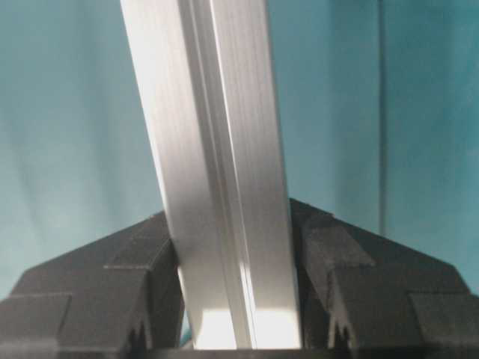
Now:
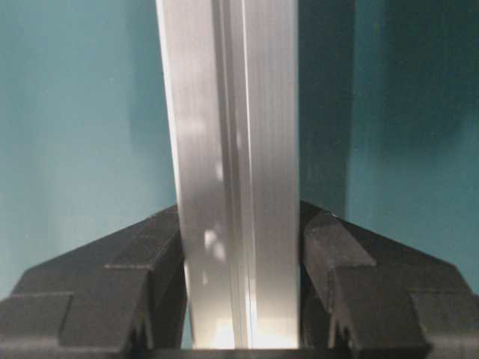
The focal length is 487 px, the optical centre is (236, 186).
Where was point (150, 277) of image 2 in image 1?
on the gripper
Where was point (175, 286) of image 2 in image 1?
on the gripper
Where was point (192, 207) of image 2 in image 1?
moved
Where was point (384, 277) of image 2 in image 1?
on the gripper
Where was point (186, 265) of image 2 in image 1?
moved
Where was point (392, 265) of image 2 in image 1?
on the gripper
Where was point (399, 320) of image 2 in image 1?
on the gripper
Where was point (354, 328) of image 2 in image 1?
on the gripper
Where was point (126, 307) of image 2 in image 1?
on the gripper
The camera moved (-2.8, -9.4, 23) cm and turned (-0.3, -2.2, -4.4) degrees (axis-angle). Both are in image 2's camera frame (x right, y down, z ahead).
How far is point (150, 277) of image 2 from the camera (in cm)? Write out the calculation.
Same point in image 1: it moves with the camera, so can't triangulate
Estimated depth ≈ 9.4 cm
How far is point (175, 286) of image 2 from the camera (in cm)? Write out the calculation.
Same point in image 1: it moves with the camera, so can't triangulate
Estimated depth ≈ 12.7 cm
